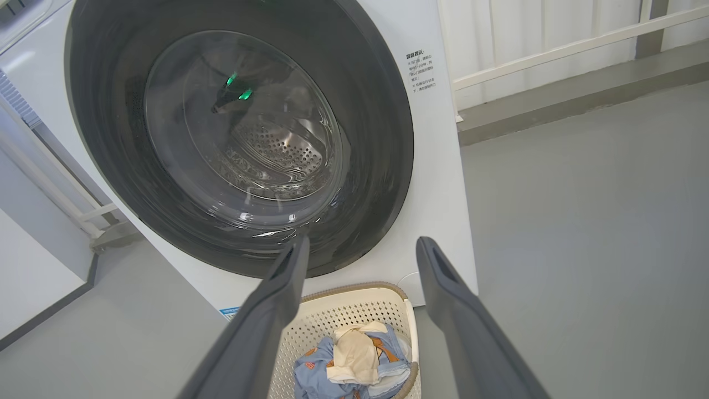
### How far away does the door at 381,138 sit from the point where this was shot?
32.5 cm

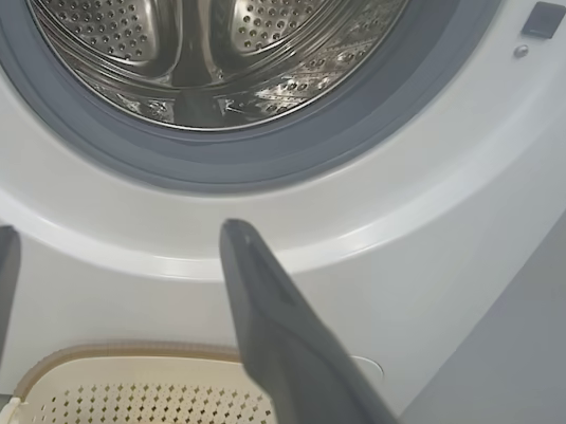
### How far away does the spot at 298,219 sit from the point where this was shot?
42.7 cm

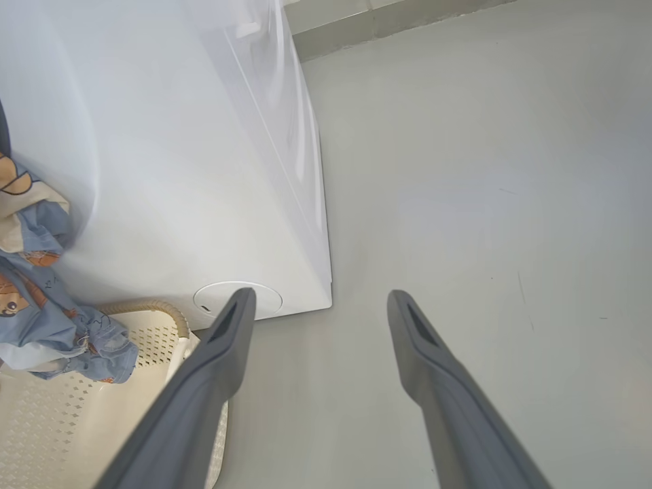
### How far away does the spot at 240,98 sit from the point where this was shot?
22.4 cm

